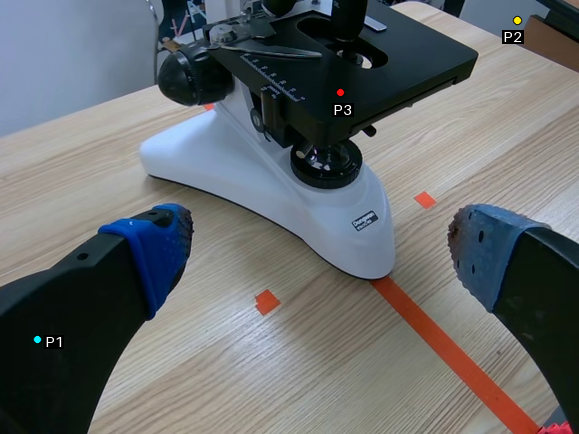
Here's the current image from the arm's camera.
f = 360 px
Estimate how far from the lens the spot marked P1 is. From the viewpoint of this photo, the spot marked P1 is 0.064 metres away.
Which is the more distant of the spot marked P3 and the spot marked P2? Between the spot marked P3 and the spot marked P2, the more distant from the lens is the spot marked P2.
